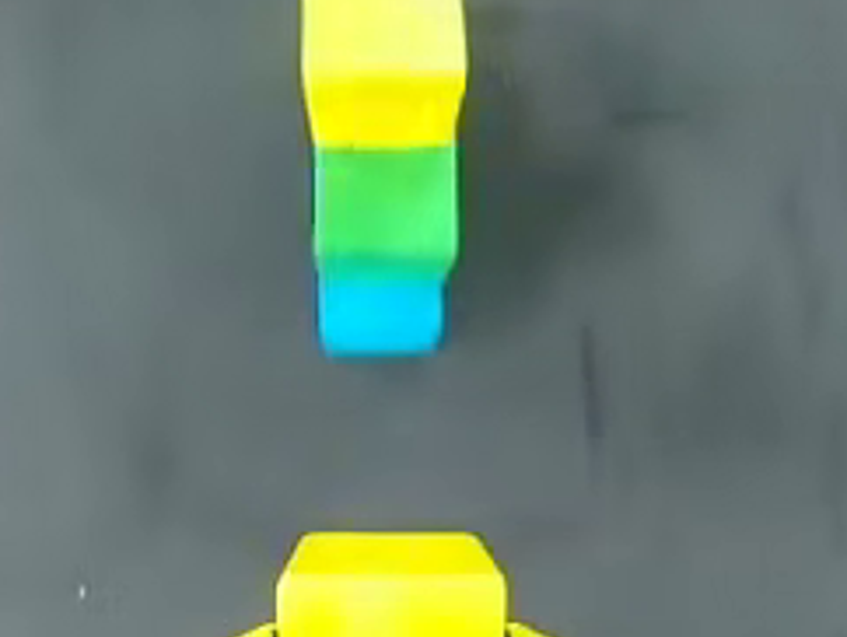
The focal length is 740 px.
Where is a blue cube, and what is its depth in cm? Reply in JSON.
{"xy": [369, 313], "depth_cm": 18.4}
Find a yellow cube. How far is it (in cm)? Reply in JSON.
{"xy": [383, 8], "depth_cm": 12.8}
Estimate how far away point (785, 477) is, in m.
0.21
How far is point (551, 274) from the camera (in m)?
0.21
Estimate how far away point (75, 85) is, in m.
0.22
